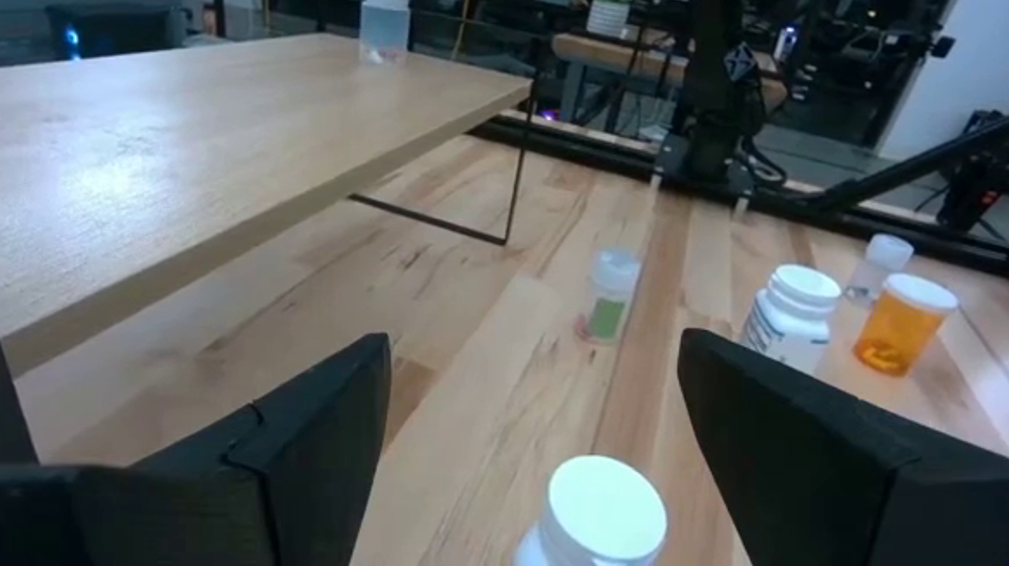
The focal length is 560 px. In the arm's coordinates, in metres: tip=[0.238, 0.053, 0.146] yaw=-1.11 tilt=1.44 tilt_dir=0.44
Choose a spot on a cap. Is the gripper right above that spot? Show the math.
Cap: pixel (923, 294)
Where the gripper would land: below the picture
Offset right in the picture ≈ 0.324 m
Offset up in the picture ≈ 0.258 m
Picture right, in the arm's axes = (cos(yaw), sin(yaw)) = (cos(-1.11), sin(-1.11)) = (0.445, -0.896)
Picture up, in the arm's axes = (-sin(yaw), cos(yaw)) = (0.896, 0.445)
Move = offset right × picture right + offset up × picture up = 0.324 × (0.445, -0.896) + 0.258 × (0.896, 0.445) = (0.375, -0.175) m
Target = tip + move = (0.238, 0.053) + (0.375, -0.175) = (0.613, -0.122) m
Distance to move = √(0.375² + (-0.175)²) = 0.414 m
Lined up (within 0.02 m)? 0.414 ≥ 0.02, so no
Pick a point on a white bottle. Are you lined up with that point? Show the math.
White bottle: pixel (784, 332)
Where the gripper would land: below the picture
Offset right in the picture ≈ 0.194 m
Offset up in the picture ≈ 0.198 m
Picture right, in the arm's axes = (cos(yaw), sin(yaw)) = (cos(-1.11), sin(-1.11)) = (0.445, -0.896)
Picture up, in the arm's axes = (-sin(yaw), cos(yaw)) = (0.896, 0.445)
Move = offset right × picture right + offset up × picture up = 0.194 × (0.445, -0.896) + 0.198 × (0.896, 0.445) = (0.264, -0.086) m
Target = tip + move = (0.238, 0.053) + (0.264, -0.086) = (0.502, -0.033) m
Distance to move = √(0.264² + (-0.086)²) = 0.278 m
Lined up (within 0.02 m)? 0.278 ≥ 0.02, so no
